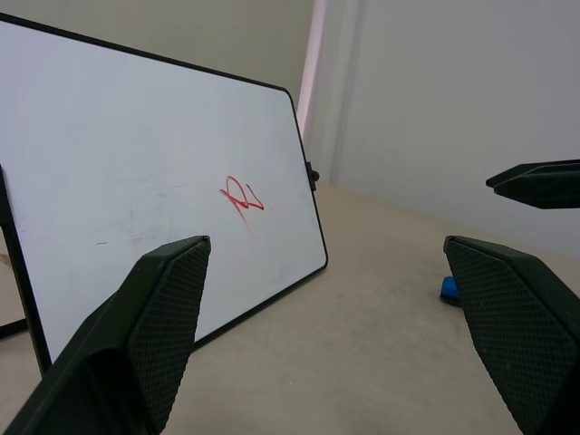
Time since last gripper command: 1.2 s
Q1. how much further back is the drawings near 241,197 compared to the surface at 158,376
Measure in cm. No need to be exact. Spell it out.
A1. Twenty-two centimetres

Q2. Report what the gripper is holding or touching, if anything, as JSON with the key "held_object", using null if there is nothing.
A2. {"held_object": null}

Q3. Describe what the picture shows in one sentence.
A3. A whiteboard with a red scribble stands on a beige surface, with a small blue and black object to the right and dark gripper fingers in the foreground.

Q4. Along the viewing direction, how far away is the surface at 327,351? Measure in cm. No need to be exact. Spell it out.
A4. Twenty-five centimetres

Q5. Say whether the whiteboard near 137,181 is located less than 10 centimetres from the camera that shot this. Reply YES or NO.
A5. NO

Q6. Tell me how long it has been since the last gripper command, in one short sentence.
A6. It has been 1.2 s since the last gripper command.

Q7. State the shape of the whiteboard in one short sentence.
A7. The whiteboard is rectangular with rounded corners.

